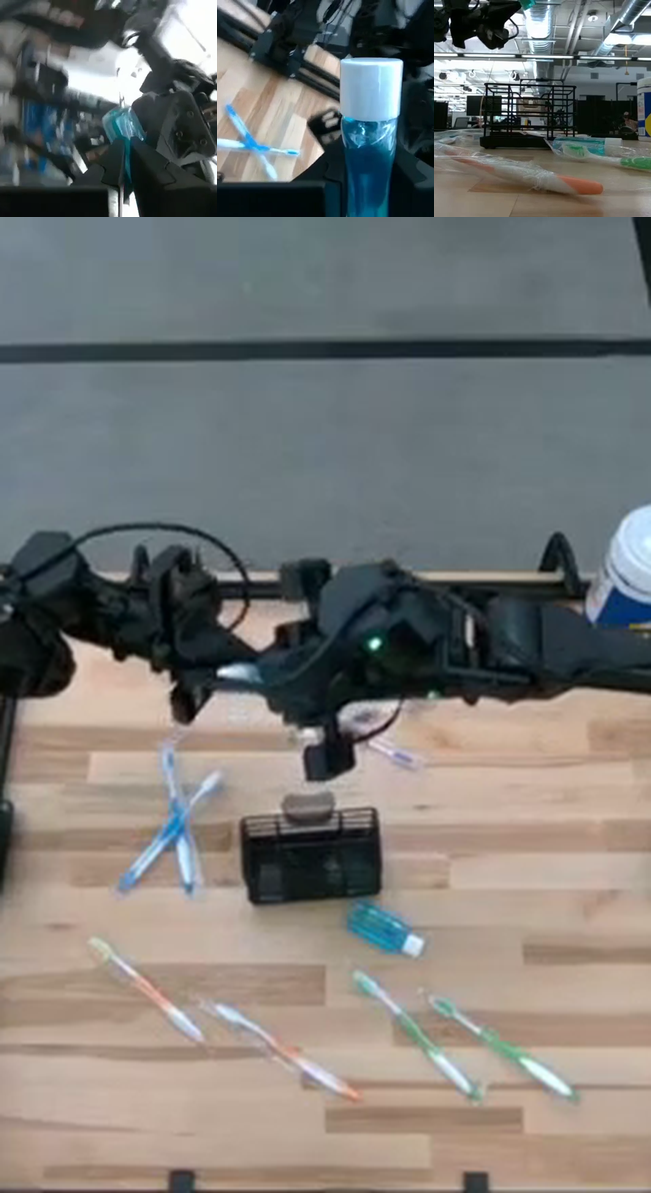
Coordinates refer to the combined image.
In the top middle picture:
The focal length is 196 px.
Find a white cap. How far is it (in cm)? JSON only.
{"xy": [371, 76], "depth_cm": 6.3}
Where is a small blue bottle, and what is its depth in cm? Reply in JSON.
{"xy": [369, 135], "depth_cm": 7.0}
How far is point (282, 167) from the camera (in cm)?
41.6
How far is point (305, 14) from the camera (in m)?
0.41
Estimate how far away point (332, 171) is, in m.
0.07
